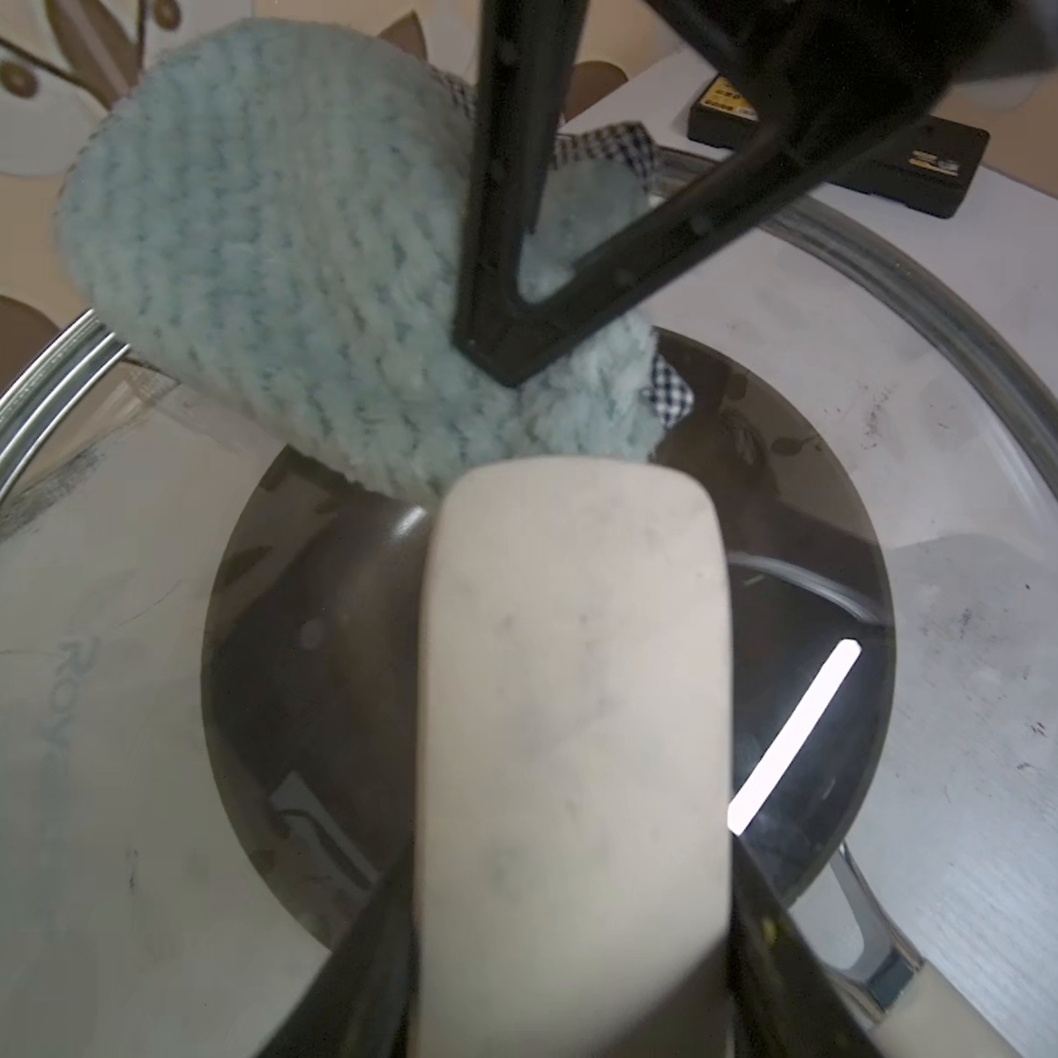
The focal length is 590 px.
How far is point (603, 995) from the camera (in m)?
0.08
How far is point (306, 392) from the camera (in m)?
0.12
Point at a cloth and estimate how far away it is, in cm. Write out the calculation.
Pixel: (262, 204)
Endpoints: (113, 110), (663, 432)
Size in the image = √((663 − 113)² + (432 − 110)²) = 637 px
Physical size ≈ 14.3 cm
Depth = focal length × physical size / size in the image = 590 × 14.3 / 637 = 13.2 cm
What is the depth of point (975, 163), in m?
0.48
